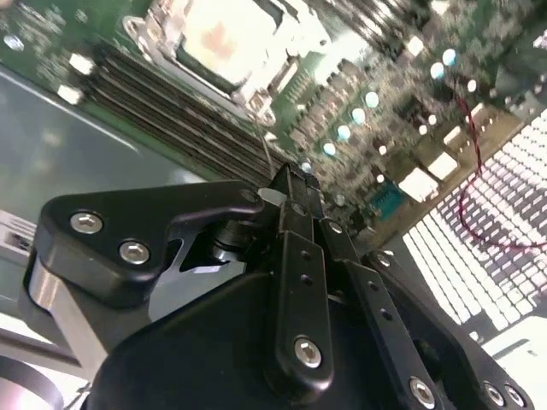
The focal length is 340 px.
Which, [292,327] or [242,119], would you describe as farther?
[242,119]

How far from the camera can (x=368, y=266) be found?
4.61 inches

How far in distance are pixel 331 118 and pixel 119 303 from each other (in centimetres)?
18.8

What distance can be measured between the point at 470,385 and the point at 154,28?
21.2 centimetres

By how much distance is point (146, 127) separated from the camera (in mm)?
225

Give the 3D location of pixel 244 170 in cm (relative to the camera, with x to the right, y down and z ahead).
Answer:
(-2.0, -2.3, 24.5)

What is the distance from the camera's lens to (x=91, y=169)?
0.762 ft

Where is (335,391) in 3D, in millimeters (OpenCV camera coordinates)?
(12, 37, 66)

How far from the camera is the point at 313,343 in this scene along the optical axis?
0.067 m

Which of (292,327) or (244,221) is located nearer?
(292,327)

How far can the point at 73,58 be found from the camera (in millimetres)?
185

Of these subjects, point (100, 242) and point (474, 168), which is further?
point (474, 168)

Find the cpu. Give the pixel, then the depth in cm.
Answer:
[224,36], 19.1 cm

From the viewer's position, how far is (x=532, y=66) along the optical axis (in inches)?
7.57

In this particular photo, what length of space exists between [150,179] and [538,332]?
9.20 inches

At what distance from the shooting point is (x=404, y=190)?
0.227m

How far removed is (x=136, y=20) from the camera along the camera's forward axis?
191 millimetres

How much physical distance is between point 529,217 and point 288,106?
0.484 feet
